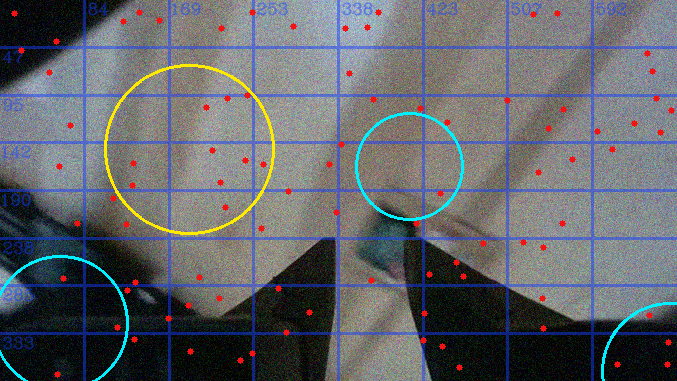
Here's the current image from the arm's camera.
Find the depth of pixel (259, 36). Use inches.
8.3

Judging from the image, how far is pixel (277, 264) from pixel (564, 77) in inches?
8.6

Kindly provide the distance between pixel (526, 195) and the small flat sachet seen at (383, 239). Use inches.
3.6

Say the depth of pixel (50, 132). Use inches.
11.8

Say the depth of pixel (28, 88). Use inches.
11.4

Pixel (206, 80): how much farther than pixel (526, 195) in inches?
1.6

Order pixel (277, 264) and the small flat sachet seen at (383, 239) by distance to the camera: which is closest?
small flat sachet seen at (383, 239)

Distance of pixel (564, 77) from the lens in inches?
6.6

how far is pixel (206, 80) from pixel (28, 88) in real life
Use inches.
7.3

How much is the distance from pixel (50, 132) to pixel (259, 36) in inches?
9.0

